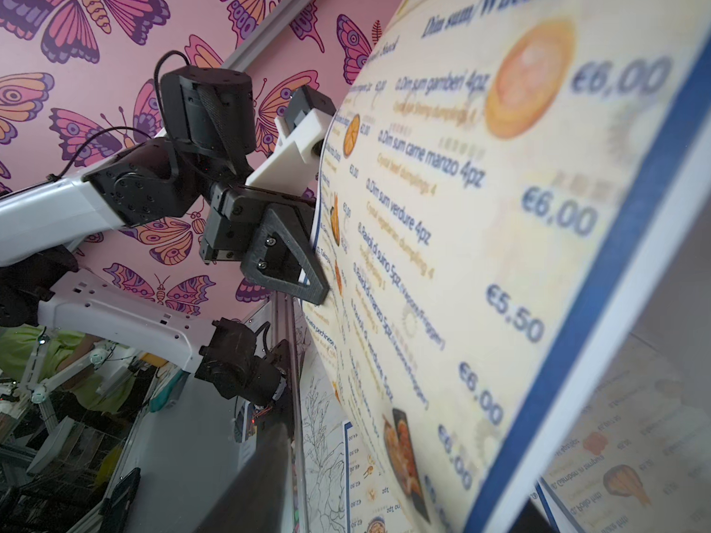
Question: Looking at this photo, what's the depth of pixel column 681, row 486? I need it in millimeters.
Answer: 205 millimeters, roughly.

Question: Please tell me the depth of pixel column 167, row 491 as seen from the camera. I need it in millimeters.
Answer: Around 605 millimeters.

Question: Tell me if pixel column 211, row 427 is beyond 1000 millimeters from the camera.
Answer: no

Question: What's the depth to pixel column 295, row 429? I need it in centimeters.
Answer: Approximately 48.7 centimeters.

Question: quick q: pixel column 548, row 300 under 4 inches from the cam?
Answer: yes

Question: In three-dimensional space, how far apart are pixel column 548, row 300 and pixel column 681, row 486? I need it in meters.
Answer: Looks like 0.282 meters.

